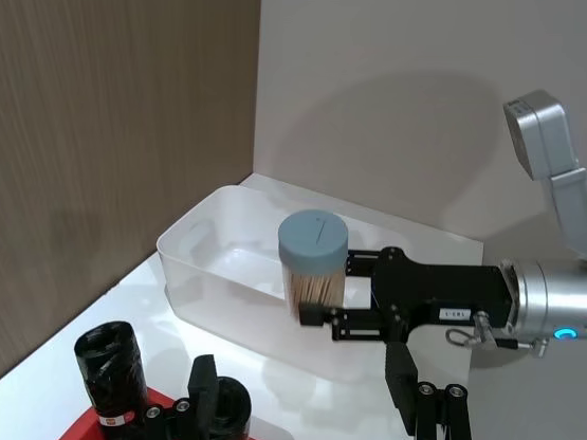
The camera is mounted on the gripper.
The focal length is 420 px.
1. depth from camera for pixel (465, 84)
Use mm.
682 millimetres
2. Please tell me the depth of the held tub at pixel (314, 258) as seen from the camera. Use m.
0.275 metres
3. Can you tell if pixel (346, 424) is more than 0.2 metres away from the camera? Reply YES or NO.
YES
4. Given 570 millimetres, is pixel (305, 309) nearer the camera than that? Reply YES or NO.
YES
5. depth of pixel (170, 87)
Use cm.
59.3 centimetres
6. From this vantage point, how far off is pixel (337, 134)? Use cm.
81.6 centimetres
